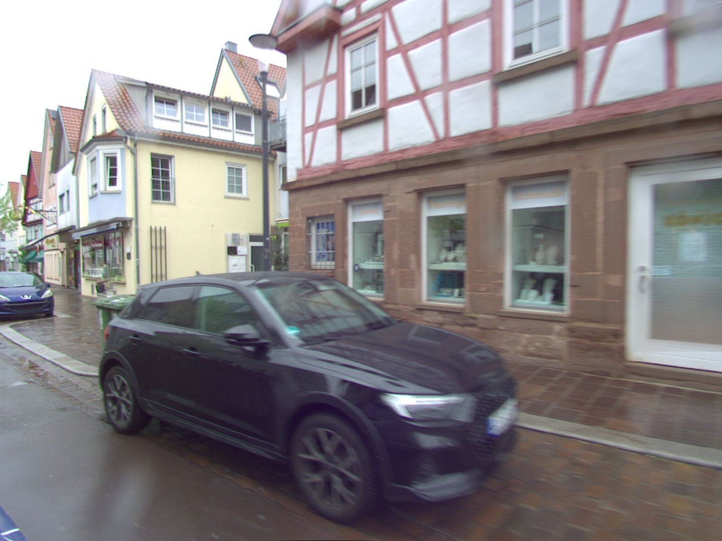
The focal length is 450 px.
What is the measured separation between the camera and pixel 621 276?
532 centimetres

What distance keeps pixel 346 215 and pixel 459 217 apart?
6.53 ft

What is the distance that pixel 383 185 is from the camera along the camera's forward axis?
24.6ft

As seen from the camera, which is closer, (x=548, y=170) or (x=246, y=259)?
(x=548, y=170)

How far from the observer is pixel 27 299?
13251mm

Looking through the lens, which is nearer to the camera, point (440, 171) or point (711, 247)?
point (711, 247)

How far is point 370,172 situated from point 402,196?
30.4 inches

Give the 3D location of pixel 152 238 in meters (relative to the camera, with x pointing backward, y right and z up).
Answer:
(-17.03, -8.13, 1.22)

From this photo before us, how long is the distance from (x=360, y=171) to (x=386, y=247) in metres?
1.37

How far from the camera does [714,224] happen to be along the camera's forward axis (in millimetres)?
5078

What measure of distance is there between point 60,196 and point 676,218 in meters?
32.0

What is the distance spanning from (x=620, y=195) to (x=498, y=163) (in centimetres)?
156

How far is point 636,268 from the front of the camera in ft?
17.6

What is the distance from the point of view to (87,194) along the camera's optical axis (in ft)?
71.3

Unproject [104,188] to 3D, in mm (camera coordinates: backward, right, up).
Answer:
(-17116, -10115, 3154)

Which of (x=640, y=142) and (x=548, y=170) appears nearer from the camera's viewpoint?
(x=640, y=142)

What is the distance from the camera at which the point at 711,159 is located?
4.88 meters

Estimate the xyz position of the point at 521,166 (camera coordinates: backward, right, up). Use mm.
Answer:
(-6005, 2074, 1321)

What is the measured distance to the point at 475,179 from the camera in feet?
21.1

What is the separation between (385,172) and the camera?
7.45 metres

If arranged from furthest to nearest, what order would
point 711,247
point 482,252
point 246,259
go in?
point 246,259, point 482,252, point 711,247

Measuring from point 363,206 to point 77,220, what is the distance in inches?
893

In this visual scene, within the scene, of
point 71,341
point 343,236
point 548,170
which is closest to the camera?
point 548,170
